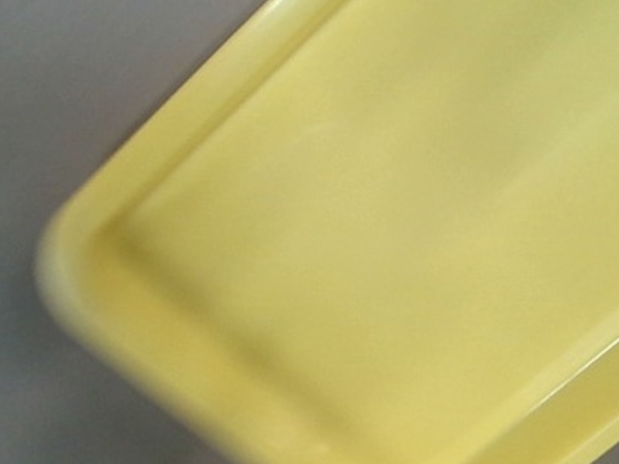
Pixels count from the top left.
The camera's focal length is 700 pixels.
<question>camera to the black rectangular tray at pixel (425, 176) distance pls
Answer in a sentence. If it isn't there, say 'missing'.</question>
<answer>missing</answer>
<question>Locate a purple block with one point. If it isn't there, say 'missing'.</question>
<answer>missing</answer>
<question>Work out how far the spot at pixel (349, 171) is from the camera's viewpoint. Answer in a sentence.</question>
<answer>In this image, the depth of the spot at pixel (349, 171) is roughly 29.4 cm.</answer>
<question>What's the distance to the yellow tray at pixel (481, 225) from the camera position? Answer in a sentence. If it isn't there, say 'missing'.</question>
<answer>The range from the camera to the yellow tray at pixel (481, 225) is 31.4 cm.</answer>
